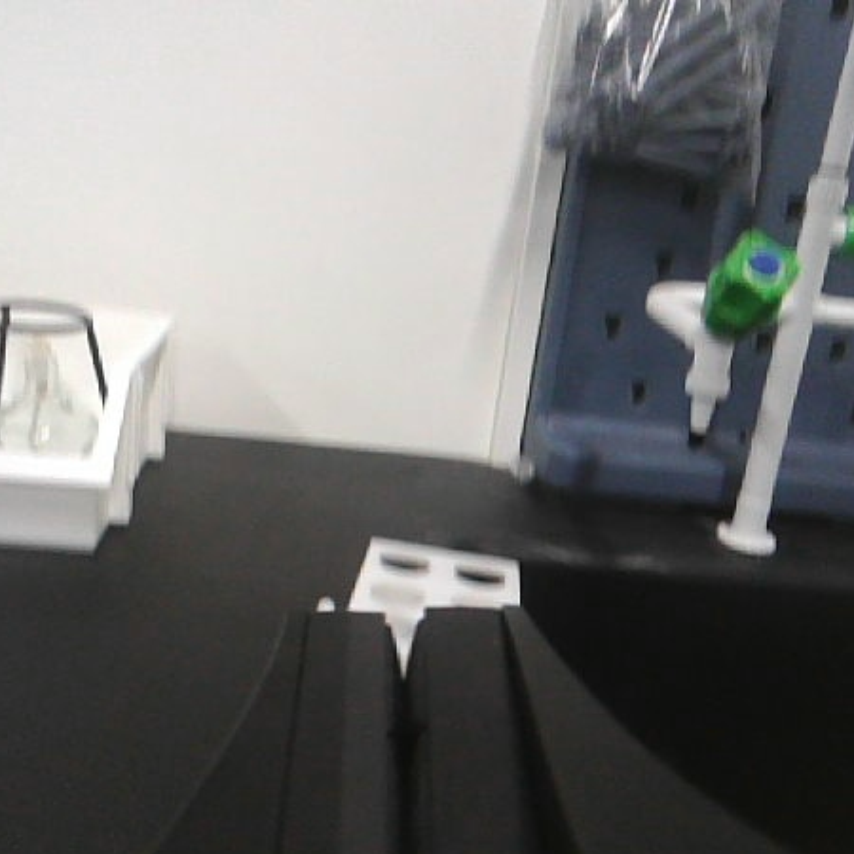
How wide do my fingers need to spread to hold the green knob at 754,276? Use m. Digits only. 0.040
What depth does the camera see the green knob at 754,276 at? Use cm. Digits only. 49.8
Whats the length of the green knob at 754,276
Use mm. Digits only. 58
